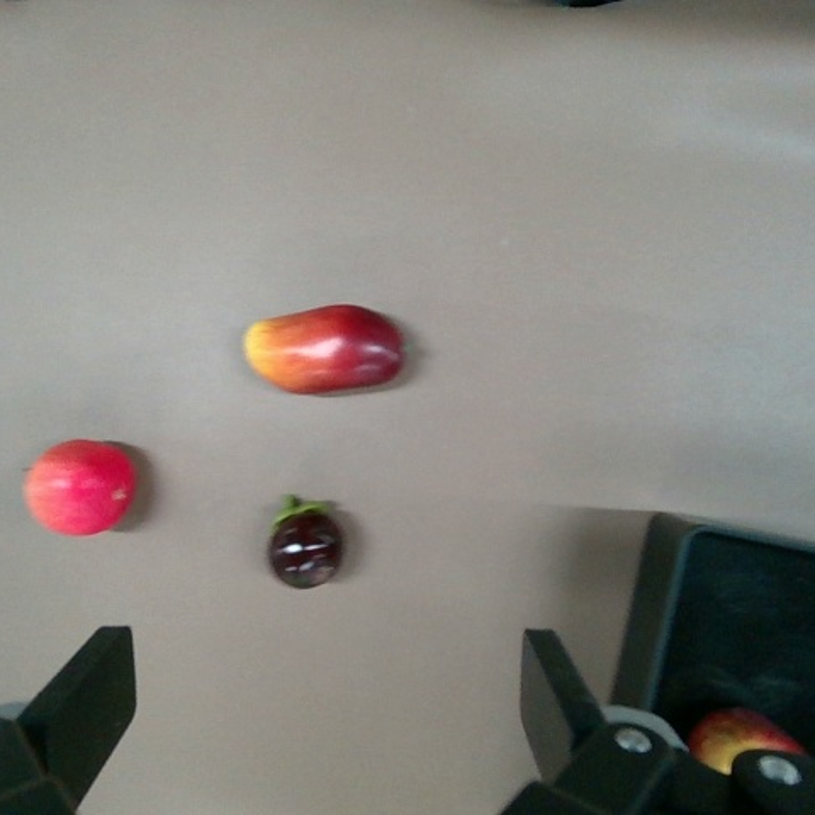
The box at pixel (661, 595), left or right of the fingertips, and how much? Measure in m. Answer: 0.196 meters to the right
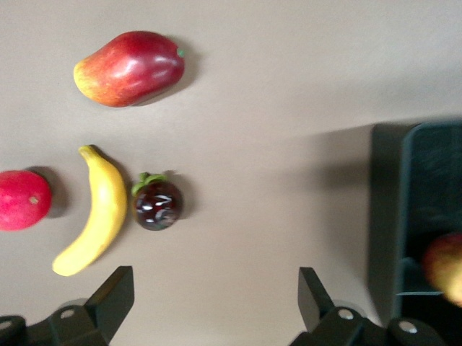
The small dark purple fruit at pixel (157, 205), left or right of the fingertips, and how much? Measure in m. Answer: 0.076 meters to the left
